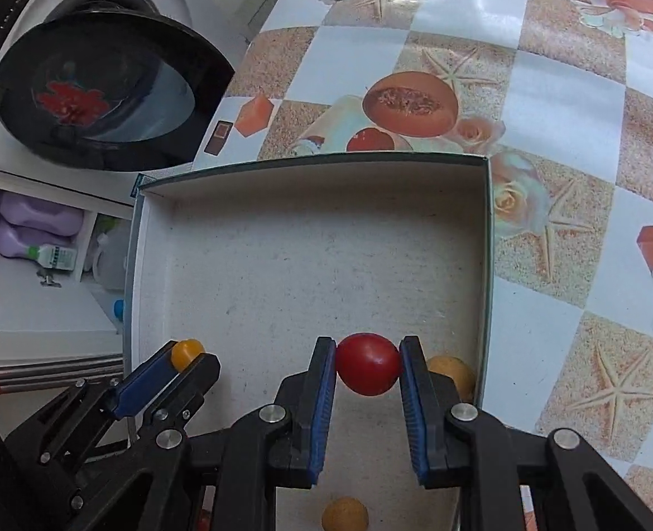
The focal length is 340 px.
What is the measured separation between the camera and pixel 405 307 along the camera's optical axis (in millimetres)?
156

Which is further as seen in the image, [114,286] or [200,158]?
[114,286]

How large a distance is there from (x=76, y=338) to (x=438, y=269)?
0.700 metres

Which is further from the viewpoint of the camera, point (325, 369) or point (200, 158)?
point (200, 158)

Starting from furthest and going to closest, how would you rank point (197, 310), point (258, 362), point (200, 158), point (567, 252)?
point (200, 158)
point (197, 310)
point (258, 362)
point (567, 252)

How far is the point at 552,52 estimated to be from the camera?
5.20 inches

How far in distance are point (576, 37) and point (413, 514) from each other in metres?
0.284

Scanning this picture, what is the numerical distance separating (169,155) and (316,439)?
0.762 m

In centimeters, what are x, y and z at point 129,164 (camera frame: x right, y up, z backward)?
(-46.1, 22.6, -67.5)

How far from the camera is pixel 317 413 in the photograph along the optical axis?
0.080 meters

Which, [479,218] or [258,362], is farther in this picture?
[258,362]

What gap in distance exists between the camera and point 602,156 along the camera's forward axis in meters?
0.121

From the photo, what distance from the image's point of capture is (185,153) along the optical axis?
68.5 centimetres

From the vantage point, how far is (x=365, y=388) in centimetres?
11.1

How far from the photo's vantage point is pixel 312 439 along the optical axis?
72 mm

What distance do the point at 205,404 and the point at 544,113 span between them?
262mm

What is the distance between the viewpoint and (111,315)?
718 millimetres

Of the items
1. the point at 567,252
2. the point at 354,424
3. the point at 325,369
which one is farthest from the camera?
the point at 354,424

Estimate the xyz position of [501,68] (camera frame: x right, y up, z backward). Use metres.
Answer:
(0.092, 0.107, -0.146)

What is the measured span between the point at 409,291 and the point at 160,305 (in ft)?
0.568

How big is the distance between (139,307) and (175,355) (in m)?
0.058

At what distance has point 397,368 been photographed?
0.111m

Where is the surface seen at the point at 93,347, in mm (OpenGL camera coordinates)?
(-457, -156, -542)
